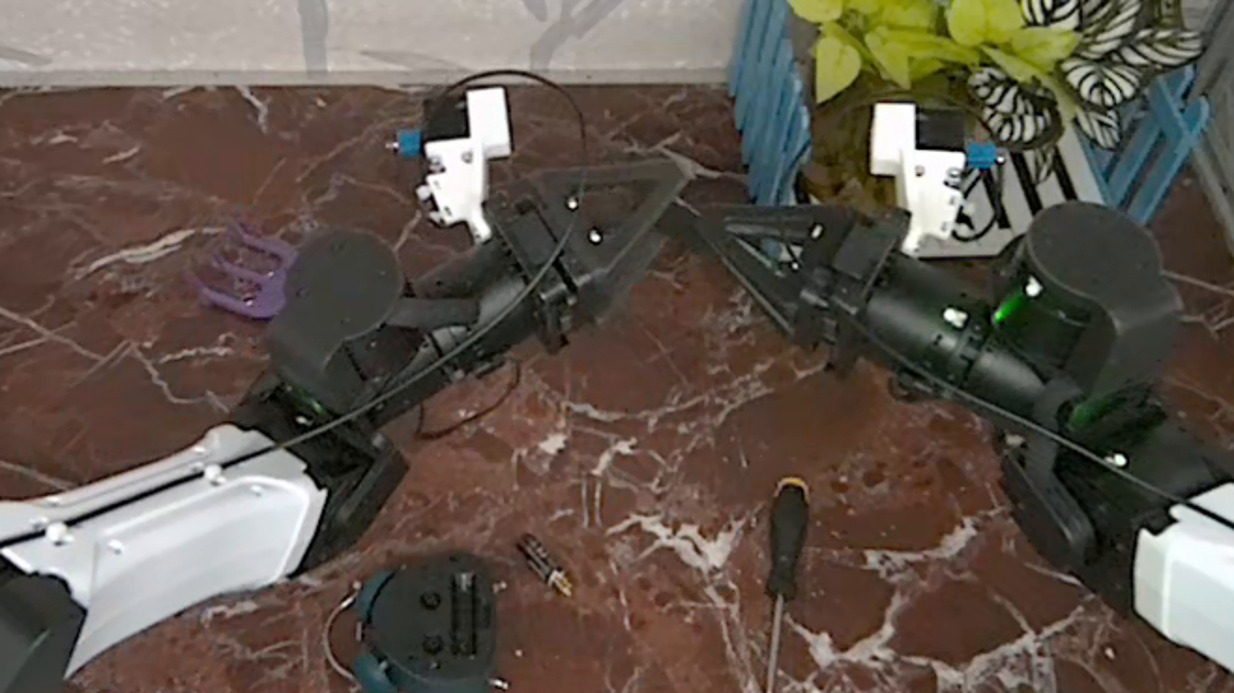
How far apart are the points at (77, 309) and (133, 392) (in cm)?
9.3
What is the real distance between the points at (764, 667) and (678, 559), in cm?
9.3
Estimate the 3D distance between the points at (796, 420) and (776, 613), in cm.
17.0
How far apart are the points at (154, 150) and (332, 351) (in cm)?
61.9
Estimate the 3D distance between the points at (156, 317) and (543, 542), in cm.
35.4
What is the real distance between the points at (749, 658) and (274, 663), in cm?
31.0
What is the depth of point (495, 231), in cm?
70.1
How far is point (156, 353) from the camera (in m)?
1.052
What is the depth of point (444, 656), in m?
0.848
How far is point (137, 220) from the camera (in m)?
1.140
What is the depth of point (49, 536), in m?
0.517
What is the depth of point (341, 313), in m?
0.626
